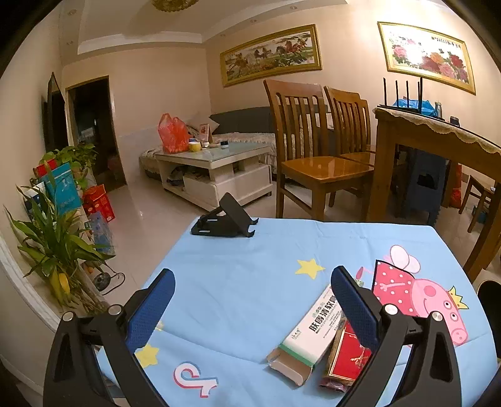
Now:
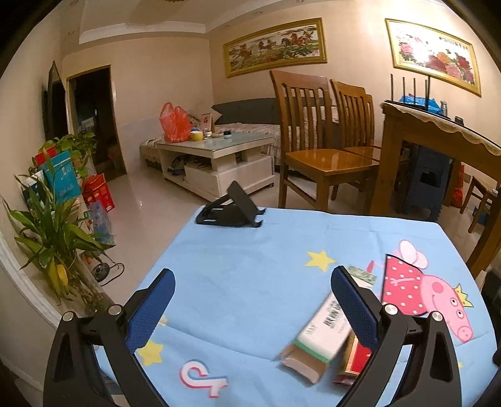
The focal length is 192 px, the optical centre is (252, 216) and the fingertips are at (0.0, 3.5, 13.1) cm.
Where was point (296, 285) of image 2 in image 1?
[285, 292]
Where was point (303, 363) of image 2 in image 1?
[288, 366]
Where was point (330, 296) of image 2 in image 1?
[317, 302]
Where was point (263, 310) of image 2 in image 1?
[253, 316]
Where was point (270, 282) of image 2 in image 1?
[260, 290]
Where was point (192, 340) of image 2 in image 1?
[186, 344]
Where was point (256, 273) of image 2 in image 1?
[247, 281]
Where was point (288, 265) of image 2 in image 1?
[279, 273]
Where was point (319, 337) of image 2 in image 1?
[304, 341]
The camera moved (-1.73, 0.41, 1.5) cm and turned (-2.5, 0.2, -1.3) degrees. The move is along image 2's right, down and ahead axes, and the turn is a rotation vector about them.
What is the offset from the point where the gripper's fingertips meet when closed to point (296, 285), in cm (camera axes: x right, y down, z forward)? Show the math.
Match in image 1: (285, 292)
Lens distortion: small
Without the rotation = (285, 292) rotated by (2.5, -0.2, 1.3) degrees = (282, 283)
Shift in x = 282 - 296 = -14 px
Pixels from centre = 282 - 252 = 30 px
Depth = (focal length * move right - pixels from centre * move ahead) / shift = (192 * (-1.73) - 30 * 1.5) / (-14) = (-332.16 - 45) / (-14) = -377.16 / (-14) = 26.9 cm
Right of the camera: about 6.6 cm
Down from the camera: about 10.4 cm
From the fingertips = (right, down, depth) - fingertips = (6.6, 10.4, 26.9) - (0.0, 3.5, 13.1) = (6.6, 6.9, 13.8) cm
Would the fingertips close on that exact spot? no
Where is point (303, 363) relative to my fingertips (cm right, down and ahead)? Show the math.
Match in image 1: (288, 366)
Lens distortion: too large to triangulate
Depth by eye: about 15.3 cm
Right of the camera: about 5.4 cm
Down from the camera: about 15.6 cm
From the fingertips = (right, down, depth) - fingertips = (5.4, 15.6, 15.3) - (0.0, 3.5, 13.1) = (5.4, 12.1, 2.2) cm
Would the fingertips close on that exact spot? no
